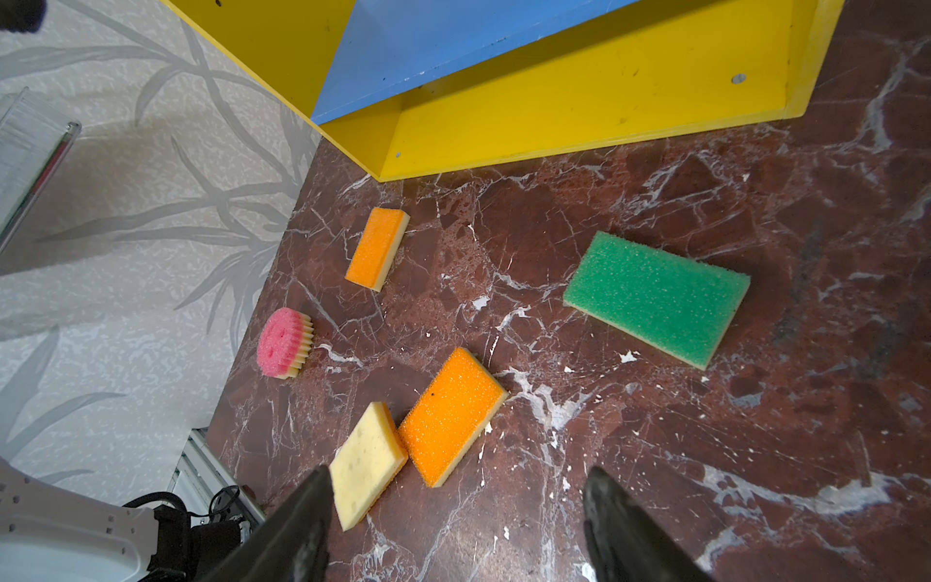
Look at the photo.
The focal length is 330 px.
Question: Relative to my fingertips, how far to the side is the green sponge seen at x=670, y=299?
[A] left by 16.5 cm
[B] right by 16.5 cm
Answer: B

Question: What's the range from the camera to the green sponge seen at x=670, y=299?
[A] 25.2 cm
[B] 52.0 cm
Answer: A

Question: find the forward offset of the orange rectangular sponge seen at x=447, y=419 from the fingertips along the tool axis
[A] 8.6 cm
[B] 18.0 cm
Answer: B

Question: sideways offset the orange rectangular sponge seen at x=447, y=419 vs gripper
Report lengths in centimetres.
Answer: left by 0.9 cm

